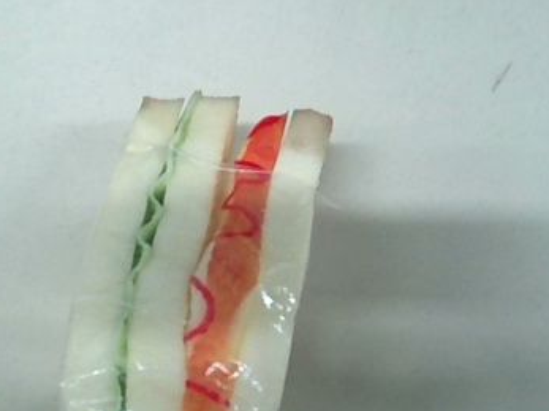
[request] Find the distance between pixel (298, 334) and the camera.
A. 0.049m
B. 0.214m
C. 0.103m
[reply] B
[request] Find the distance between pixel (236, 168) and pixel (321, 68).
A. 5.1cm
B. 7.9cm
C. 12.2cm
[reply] B
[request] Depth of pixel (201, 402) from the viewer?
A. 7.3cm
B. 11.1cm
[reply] B
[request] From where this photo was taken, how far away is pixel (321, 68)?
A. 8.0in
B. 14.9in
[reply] A
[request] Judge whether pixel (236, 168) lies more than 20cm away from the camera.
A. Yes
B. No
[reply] B
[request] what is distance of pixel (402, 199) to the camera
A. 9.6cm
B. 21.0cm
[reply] B
